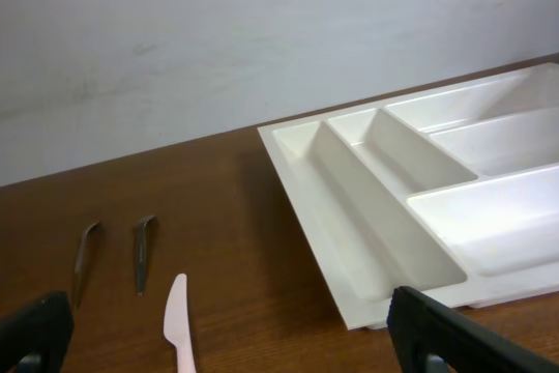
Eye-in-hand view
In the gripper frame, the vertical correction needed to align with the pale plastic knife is 0.161 m down.
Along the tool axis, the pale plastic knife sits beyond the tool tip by 0.139 m.
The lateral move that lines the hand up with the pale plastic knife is 0.050 m to the left.
